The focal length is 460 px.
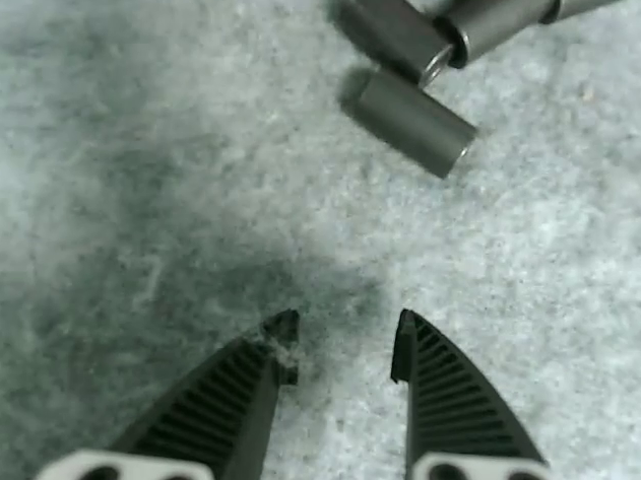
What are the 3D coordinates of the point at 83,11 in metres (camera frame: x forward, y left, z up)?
(0.149, 0.076, 0.074)

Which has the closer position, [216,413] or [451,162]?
[216,413]

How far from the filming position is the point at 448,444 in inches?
3.19

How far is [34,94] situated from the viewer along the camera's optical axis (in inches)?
5.70

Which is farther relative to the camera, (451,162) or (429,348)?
(451,162)

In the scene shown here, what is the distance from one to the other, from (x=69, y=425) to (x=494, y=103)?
0.523 feet

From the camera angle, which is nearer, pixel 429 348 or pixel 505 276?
pixel 429 348

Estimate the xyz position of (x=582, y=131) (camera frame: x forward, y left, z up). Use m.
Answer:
(0.143, -0.082, 0.034)

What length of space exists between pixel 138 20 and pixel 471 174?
0.383ft

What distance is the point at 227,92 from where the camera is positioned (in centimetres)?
14.5

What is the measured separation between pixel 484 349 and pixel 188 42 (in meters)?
0.132

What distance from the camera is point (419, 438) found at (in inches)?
3.26

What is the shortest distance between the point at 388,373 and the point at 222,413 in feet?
0.194

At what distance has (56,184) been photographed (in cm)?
14.1

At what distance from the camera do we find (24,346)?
0.135 metres

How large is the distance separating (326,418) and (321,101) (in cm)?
9.6

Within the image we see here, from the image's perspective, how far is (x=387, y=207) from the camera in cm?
14.0

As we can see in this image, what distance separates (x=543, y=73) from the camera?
146mm

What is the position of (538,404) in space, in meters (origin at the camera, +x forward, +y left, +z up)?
(0.133, -0.064, -0.048)

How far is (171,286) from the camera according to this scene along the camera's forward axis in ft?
0.449

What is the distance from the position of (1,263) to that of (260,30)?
10.6 centimetres
